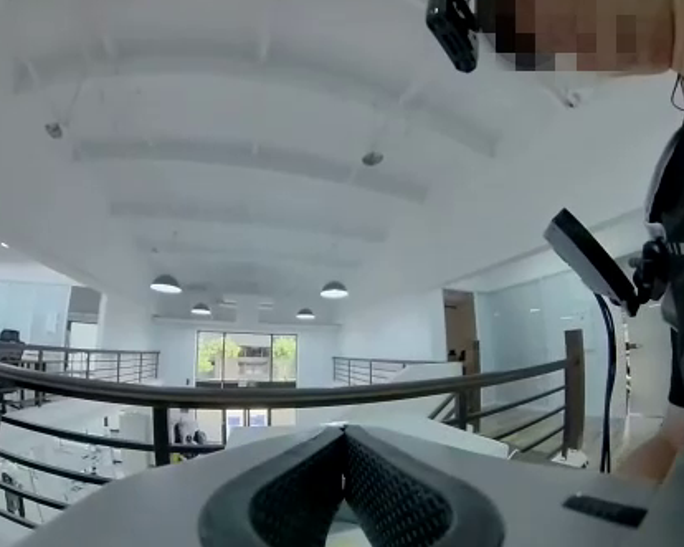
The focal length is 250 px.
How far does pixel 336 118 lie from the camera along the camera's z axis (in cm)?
292.8

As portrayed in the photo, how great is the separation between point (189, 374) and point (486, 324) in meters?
7.54

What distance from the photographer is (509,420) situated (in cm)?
351.5

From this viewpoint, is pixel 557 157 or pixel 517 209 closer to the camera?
pixel 557 157

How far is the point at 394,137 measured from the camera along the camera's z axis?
126.23 inches

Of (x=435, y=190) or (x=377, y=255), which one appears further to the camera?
(x=377, y=255)

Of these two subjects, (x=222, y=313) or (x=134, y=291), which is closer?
(x=134, y=291)

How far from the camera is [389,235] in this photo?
545.4 centimetres

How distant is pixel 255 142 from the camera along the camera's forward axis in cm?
326.1

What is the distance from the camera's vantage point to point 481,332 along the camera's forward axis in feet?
15.82

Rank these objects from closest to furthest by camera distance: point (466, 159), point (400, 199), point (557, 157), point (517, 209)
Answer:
point (557, 157)
point (517, 209)
point (466, 159)
point (400, 199)

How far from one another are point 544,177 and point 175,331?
827.2cm

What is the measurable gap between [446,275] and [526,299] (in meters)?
2.07

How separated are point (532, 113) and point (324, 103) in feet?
8.14

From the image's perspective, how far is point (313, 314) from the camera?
7.02 m

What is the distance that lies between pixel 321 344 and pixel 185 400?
6.39 meters

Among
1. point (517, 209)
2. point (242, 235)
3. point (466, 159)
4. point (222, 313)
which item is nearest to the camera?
point (517, 209)

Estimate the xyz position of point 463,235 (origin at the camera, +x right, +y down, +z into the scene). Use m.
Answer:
(1.795, -0.591, 3.503)

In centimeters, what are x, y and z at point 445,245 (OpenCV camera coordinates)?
(164.7, -47.0, 384.0)

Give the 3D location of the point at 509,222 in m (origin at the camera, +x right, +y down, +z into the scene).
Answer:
(2.084, -0.682, 2.781)

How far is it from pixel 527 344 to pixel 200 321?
786.0 centimetres

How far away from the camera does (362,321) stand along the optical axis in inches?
256.64

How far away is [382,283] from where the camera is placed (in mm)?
5515
